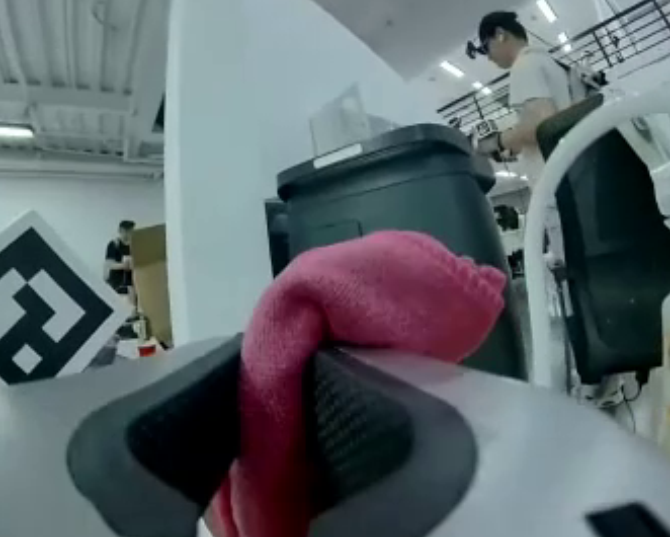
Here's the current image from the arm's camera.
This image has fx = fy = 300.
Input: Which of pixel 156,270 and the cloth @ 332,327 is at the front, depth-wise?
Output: The cloth @ 332,327
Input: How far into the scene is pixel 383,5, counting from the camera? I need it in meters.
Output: 3.829 meters
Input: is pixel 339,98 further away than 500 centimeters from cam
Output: No
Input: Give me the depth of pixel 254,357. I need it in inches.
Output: 3.9 inches
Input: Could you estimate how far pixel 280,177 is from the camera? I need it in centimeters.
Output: 80.8 centimeters
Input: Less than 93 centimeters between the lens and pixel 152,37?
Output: No
